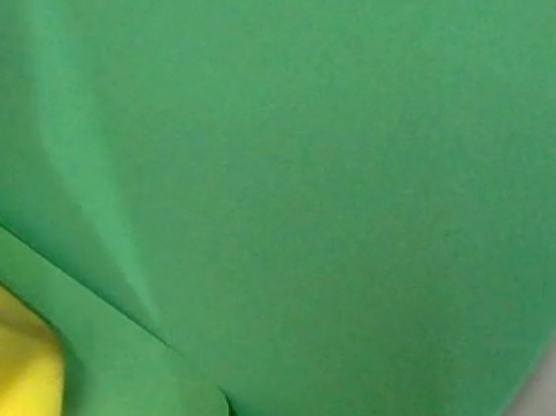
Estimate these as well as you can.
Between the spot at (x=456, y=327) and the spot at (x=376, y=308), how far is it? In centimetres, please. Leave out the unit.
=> 0.9
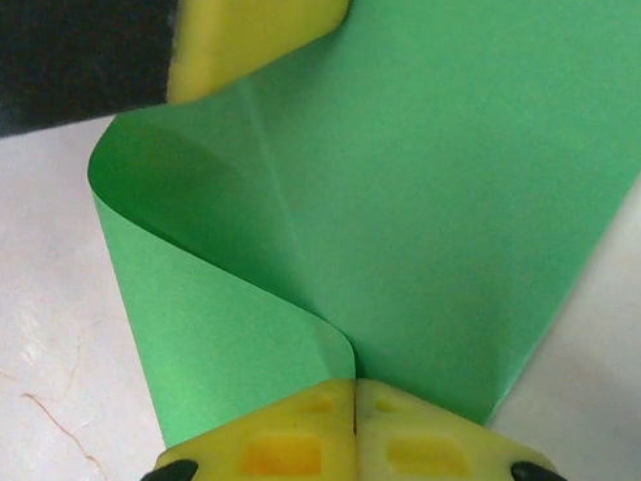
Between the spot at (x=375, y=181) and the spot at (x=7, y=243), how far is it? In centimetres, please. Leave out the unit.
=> 13.5
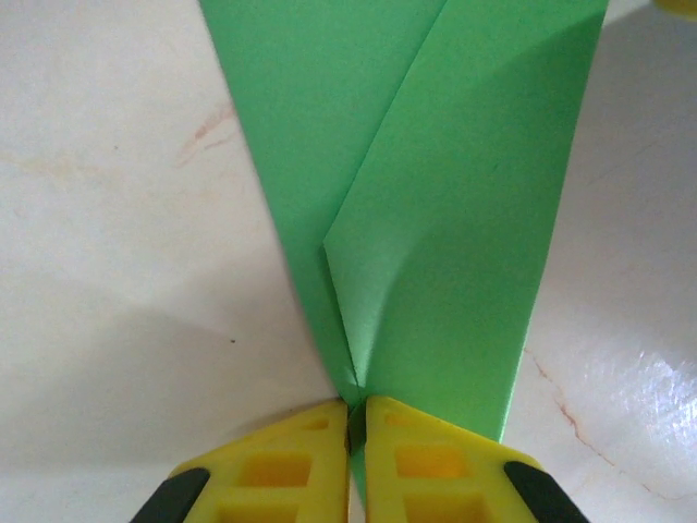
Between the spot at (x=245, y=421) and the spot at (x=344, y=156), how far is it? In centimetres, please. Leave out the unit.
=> 5.4
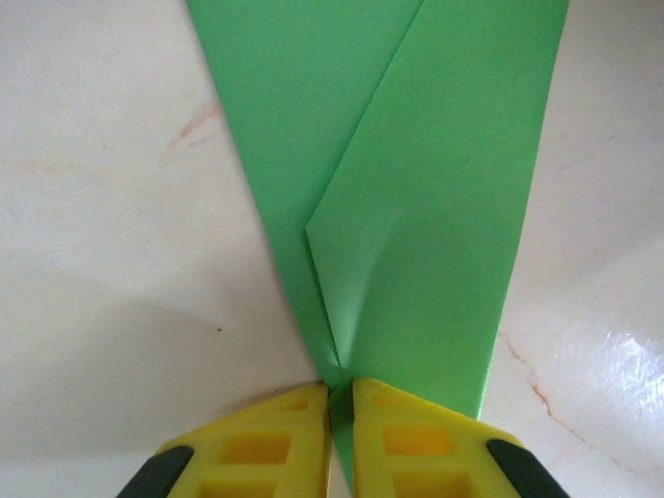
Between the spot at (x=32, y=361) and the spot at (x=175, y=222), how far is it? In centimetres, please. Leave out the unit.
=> 3.5
